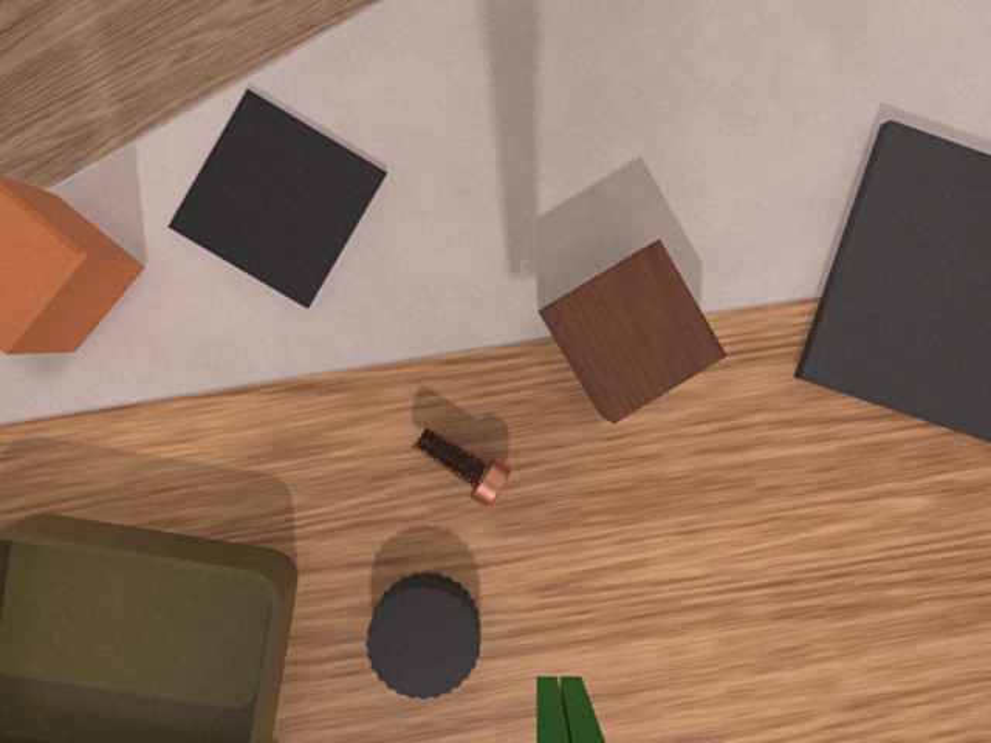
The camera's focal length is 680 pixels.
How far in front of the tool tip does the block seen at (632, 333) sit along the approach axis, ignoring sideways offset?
6.2 centimeters
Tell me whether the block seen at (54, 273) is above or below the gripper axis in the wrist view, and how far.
9.6 centimeters up
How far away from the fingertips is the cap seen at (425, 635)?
8.1 centimeters
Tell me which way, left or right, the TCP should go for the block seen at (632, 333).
right
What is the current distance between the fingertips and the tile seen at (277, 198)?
17.0 centimeters
